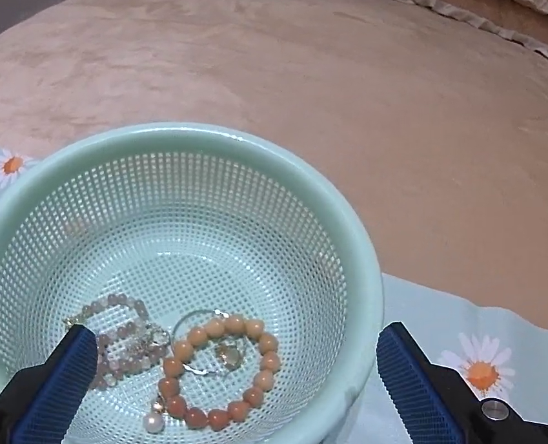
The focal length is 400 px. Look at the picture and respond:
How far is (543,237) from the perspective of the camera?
326 millimetres

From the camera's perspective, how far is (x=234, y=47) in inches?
21.41

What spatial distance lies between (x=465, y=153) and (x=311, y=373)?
33.3 centimetres

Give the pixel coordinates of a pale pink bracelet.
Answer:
(117,343)

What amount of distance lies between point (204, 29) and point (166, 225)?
456 mm

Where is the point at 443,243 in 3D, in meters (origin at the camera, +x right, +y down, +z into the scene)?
(0.140, 0.017, 0.307)

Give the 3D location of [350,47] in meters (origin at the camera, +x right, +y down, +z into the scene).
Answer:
(0.131, -0.285, 0.600)

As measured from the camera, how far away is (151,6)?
71.4 centimetres

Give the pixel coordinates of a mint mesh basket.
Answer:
(169,136)

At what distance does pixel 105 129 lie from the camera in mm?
363

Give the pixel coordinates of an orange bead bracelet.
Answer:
(227, 375)

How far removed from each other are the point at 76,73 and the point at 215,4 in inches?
15.00

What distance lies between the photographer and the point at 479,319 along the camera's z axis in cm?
25.0

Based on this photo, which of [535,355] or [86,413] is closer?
[86,413]

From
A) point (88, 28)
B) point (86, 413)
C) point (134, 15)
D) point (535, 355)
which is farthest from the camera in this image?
point (134, 15)

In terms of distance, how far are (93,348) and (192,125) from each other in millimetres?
164

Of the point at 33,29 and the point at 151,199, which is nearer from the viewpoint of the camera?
the point at 151,199

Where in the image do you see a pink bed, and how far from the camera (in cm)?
[297, 66], 51.5 cm

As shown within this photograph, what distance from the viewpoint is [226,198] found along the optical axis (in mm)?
262

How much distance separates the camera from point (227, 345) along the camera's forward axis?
0.23m

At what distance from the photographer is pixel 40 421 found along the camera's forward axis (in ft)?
0.23
